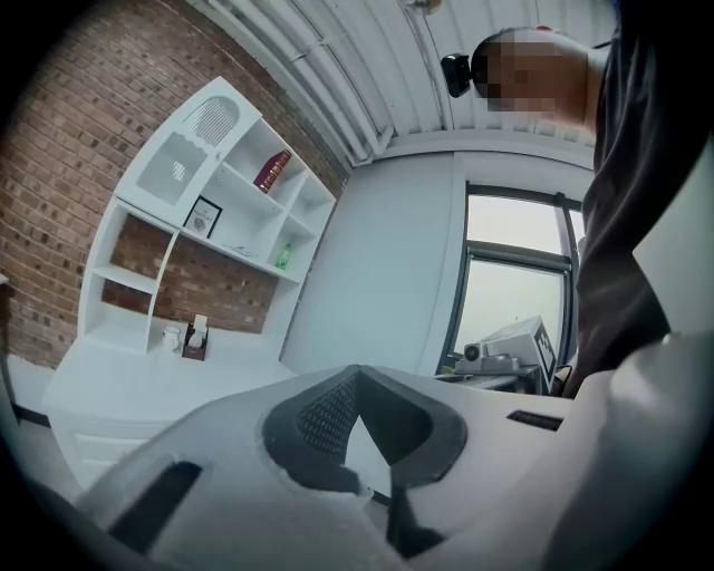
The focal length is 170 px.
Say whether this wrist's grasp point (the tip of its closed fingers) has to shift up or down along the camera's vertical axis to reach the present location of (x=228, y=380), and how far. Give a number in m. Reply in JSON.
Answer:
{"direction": "down", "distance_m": 0.359}

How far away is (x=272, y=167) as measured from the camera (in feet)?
2.306

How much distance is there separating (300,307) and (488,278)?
154.4 cm

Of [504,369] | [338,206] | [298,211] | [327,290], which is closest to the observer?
[504,369]

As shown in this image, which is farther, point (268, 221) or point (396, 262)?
point (396, 262)

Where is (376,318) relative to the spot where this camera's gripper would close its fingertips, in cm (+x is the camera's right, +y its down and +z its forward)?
(11.4, 18.6, 98.6)

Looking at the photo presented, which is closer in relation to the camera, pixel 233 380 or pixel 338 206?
pixel 233 380

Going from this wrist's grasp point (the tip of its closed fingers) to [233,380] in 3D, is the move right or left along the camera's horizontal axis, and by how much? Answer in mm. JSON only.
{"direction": "left", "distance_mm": 536}

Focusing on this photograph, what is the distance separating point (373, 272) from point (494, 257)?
96.5 cm

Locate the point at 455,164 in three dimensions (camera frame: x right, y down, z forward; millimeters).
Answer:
(827, -999, 1142)

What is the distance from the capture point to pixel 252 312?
3.504 feet

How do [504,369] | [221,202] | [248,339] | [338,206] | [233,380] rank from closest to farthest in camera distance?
[504,369] → [233,380] → [221,202] → [248,339] → [338,206]

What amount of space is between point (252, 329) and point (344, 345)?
26.46 inches

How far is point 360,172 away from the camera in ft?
5.438

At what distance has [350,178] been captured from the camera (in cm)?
169.0

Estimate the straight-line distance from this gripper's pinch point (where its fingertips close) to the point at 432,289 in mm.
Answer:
985

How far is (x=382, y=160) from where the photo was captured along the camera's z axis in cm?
158.3

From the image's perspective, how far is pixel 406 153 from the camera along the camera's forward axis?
1347 millimetres

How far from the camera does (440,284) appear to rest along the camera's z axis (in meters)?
0.960

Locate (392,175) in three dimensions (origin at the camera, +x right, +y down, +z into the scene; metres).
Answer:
(0.324, -1.014, 1.434)

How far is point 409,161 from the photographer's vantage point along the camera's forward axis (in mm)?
1400

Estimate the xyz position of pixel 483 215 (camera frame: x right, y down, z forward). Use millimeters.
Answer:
(1116, -591, 1243)

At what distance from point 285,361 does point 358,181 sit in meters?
1.899

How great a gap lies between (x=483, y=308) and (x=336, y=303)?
110.0 centimetres

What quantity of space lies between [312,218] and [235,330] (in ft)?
3.138

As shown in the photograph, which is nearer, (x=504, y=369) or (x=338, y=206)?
(x=504, y=369)

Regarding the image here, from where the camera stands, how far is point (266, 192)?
715mm
